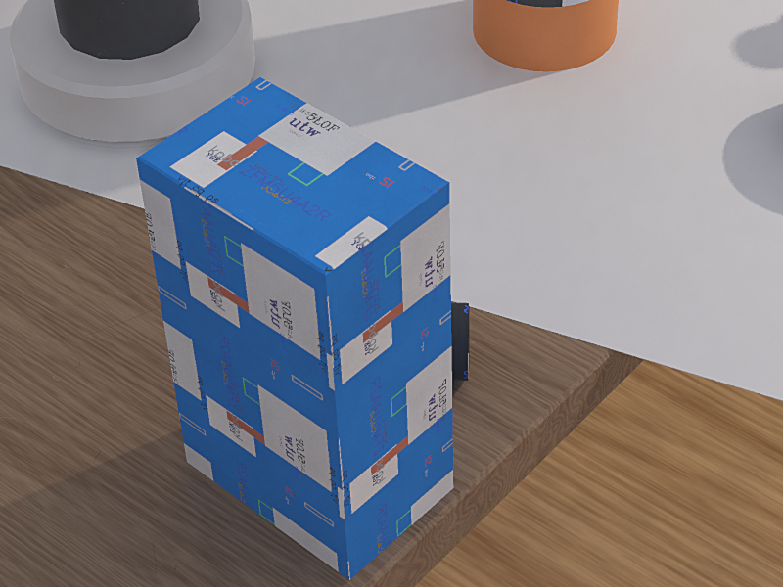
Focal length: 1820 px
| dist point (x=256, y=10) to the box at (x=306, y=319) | 40.3 cm |
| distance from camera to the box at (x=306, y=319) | 61.5 cm |
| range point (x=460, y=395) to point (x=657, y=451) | 91.8 cm |
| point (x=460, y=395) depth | 77.3 cm |
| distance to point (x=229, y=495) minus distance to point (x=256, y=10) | -24.5 cm |
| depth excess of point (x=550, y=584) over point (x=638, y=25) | 59.5 cm |
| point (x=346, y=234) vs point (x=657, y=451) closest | point (x=346, y=234) |
